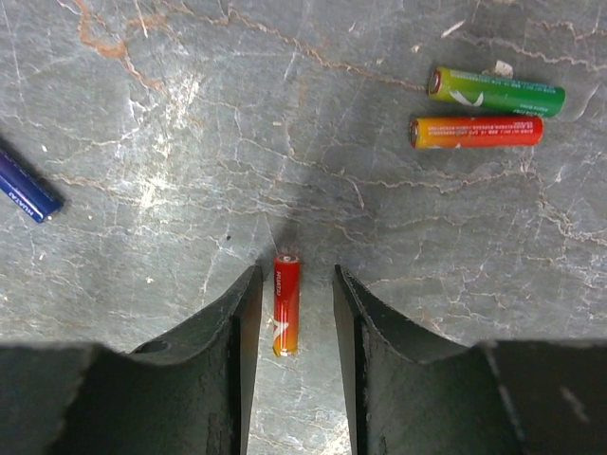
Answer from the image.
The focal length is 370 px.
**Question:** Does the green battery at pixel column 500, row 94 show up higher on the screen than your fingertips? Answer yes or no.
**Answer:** Yes.

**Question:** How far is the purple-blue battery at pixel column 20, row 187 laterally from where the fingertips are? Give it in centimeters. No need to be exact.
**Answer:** left by 10

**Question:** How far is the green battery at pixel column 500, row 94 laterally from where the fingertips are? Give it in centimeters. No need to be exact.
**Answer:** right by 7

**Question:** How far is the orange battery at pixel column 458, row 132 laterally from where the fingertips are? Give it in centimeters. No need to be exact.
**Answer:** right by 6

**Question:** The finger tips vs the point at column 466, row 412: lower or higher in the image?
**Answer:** Higher.

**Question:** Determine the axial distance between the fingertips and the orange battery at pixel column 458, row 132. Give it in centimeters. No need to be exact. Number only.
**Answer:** 2

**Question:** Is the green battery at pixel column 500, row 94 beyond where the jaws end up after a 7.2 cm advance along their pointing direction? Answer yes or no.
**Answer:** No.

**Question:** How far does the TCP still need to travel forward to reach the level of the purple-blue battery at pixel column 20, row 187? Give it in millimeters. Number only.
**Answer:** 16

